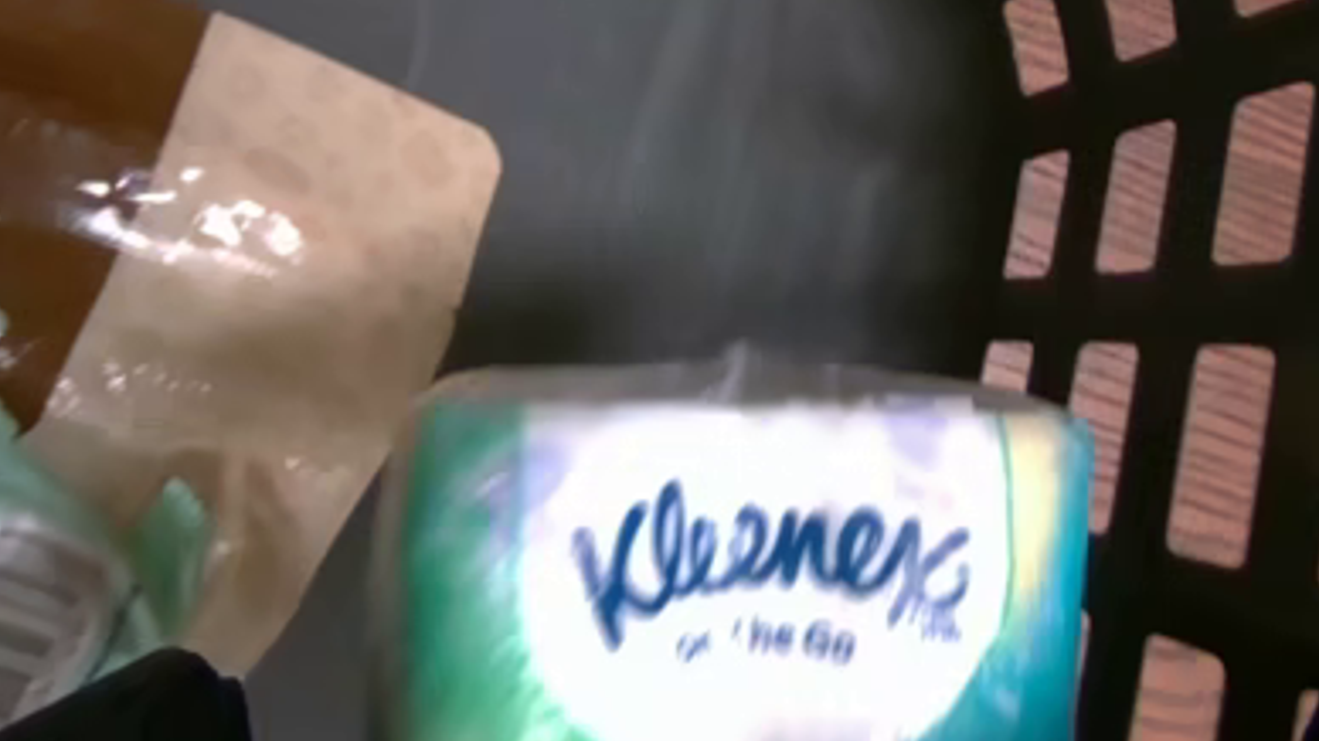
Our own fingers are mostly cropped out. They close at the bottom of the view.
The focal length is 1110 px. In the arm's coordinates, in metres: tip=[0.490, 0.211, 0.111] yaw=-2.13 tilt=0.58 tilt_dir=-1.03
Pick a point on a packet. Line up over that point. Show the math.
Packet: pixel (735, 562)
Going straight down, the gripper lands at: (753, 717)
Gap right in the image ≈ -0.008 m
Gap up in the image ≈ 0.017 m
Image right, in the arm's axes = (cos(yaw), sin(yaw)) = (cos(-2.13), sin(-2.13)) = (-0.531, -0.848)
Image up, in the arm's axes = (-sin(yaw), cos(yaw)) = (0.848, -0.531)
Move = gap right * image right + gap up * image up = -0.008 * (-0.531, -0.848) + 0.017 * (0.848, -0.531) = (0.019, -0.002) m
Goal = tip + move = (0.490, 0.211) + (0.019, -0.002) = (0.509, 0.209) m
Distance to move = sqrt(0.019^2 + (-0.002)^2) = 0.019 m
Lined up to begin with (within 0.02 m)? 0.019 < 0.02, so yes
